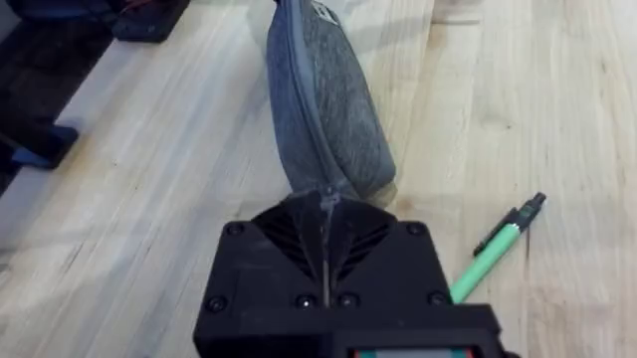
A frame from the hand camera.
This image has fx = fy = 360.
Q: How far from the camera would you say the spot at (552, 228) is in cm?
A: 24.6
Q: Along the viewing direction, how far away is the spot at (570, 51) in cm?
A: 31.5
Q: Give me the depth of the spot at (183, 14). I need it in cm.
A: 43.3
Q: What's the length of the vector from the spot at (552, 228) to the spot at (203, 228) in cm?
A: 25.5
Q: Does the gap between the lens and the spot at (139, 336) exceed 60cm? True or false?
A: false
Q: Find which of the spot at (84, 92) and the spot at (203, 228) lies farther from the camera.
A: spot at (84, 92)
